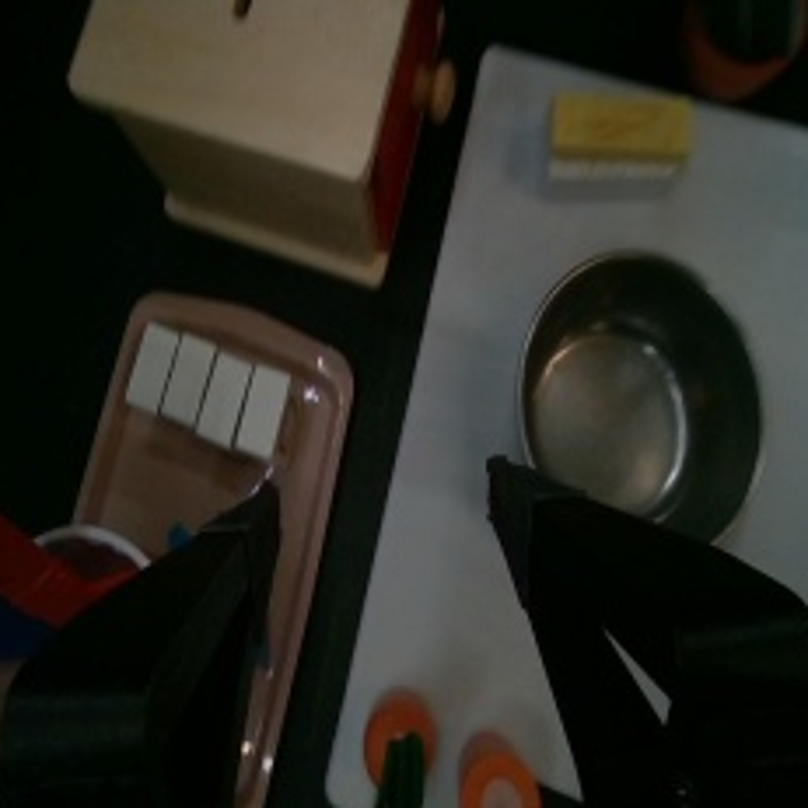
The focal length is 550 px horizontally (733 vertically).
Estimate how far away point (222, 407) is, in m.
0.303
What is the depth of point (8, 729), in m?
0.069
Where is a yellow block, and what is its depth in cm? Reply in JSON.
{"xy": [585, 127], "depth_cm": 30.2}
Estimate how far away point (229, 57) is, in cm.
26.1
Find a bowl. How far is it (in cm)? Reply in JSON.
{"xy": [641, 393], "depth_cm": 30.6}
